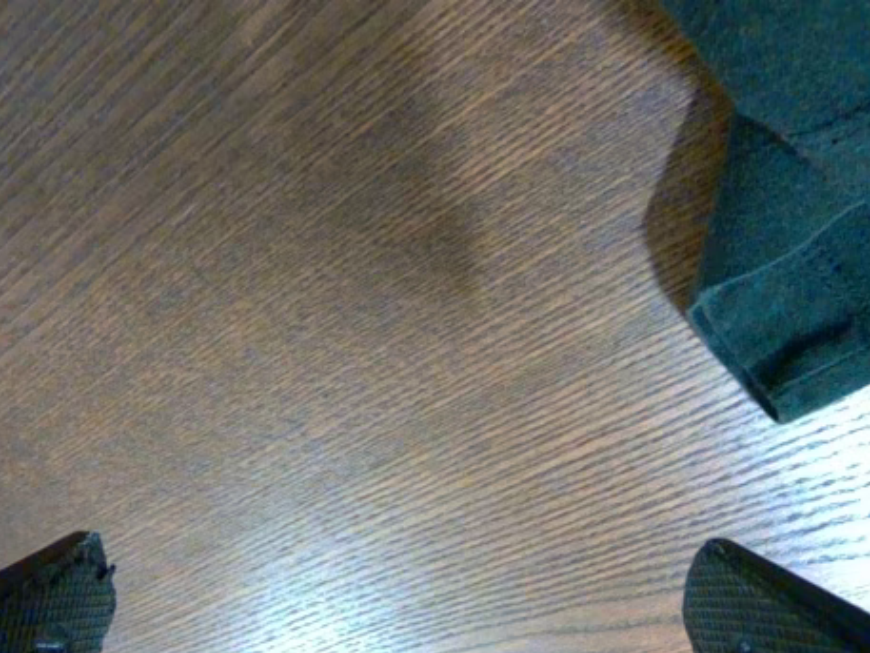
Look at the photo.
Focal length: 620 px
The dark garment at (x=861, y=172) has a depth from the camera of 97 mm.
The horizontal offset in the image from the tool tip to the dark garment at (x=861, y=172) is 73 mm to the right.
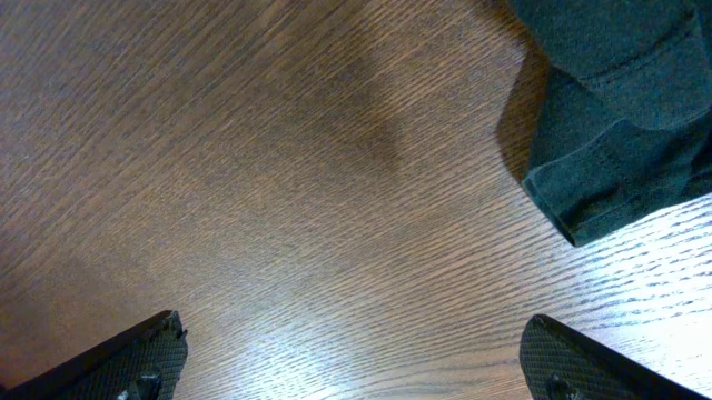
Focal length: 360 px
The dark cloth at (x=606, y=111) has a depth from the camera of 108 mm.
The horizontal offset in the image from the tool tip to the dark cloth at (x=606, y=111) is 77 mm to the right.
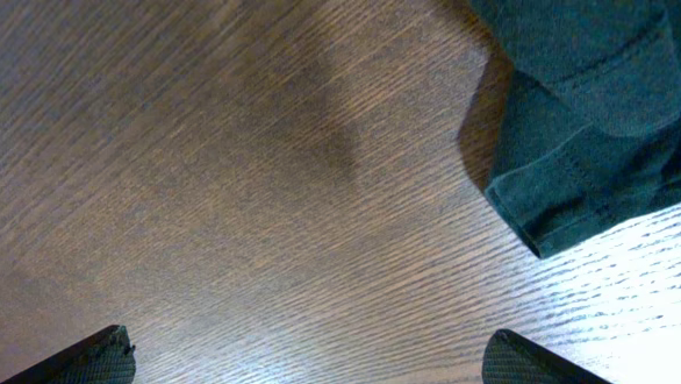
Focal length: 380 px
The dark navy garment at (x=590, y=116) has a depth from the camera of 99 mm.
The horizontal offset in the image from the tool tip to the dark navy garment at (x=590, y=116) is 75 mm to the right.
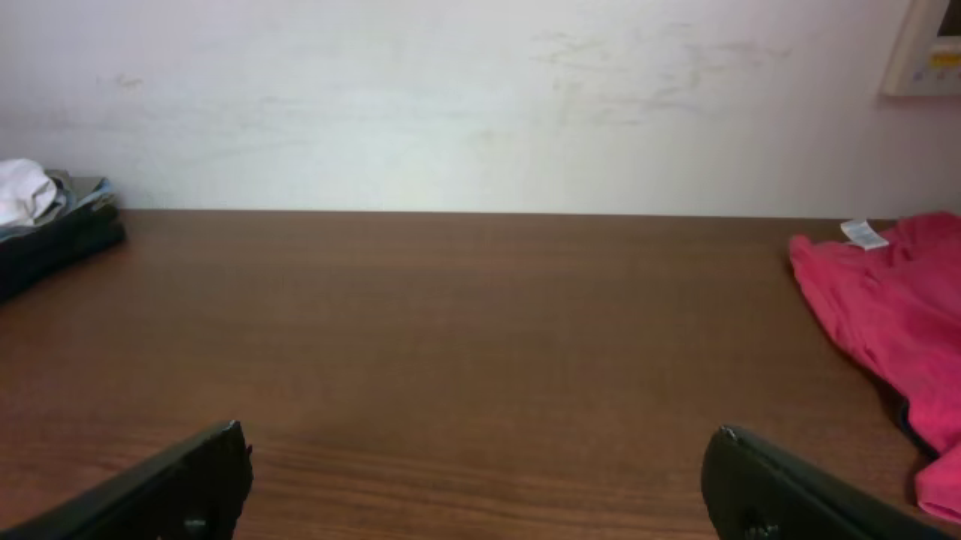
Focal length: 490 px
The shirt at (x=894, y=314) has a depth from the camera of 388 mm.
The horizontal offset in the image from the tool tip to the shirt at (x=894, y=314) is 334 mm to the right.
